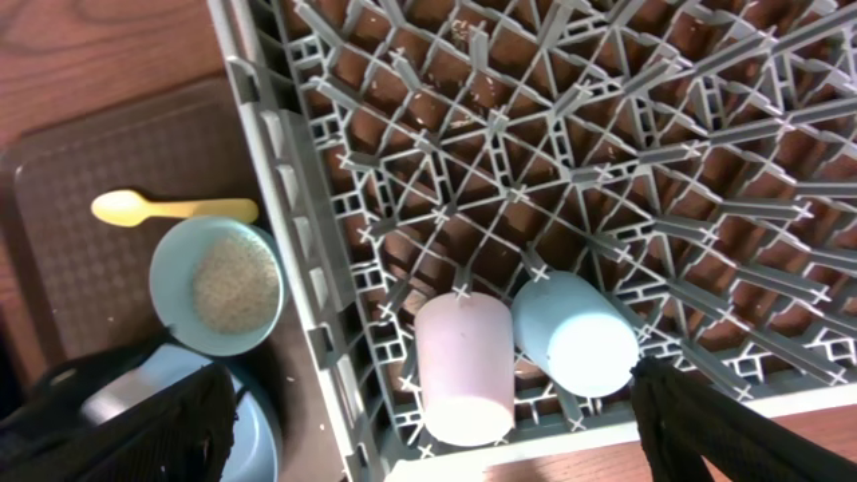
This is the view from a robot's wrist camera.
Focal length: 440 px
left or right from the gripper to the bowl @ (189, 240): Left.
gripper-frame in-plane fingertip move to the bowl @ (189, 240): 8.1 in to the left / 3.4 in down.
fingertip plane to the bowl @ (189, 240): 10.5 in.
